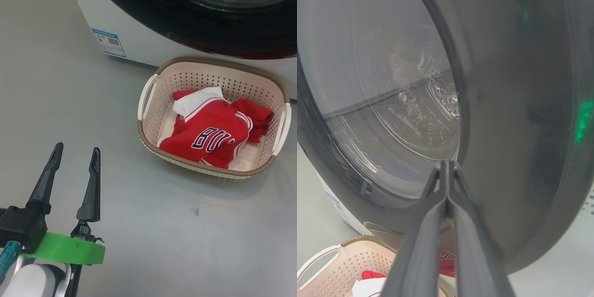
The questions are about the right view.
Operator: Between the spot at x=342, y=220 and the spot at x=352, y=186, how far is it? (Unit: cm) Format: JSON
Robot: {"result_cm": 32.7}
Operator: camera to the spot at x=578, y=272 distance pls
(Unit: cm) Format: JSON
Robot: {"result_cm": 15.7}
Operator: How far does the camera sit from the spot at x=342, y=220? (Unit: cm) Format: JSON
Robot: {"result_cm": 58.7}
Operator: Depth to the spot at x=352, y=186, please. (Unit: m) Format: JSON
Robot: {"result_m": 0.337}
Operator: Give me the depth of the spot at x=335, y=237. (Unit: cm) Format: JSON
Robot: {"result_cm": 54.9}
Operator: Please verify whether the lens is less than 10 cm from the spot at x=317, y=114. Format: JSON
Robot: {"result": false}
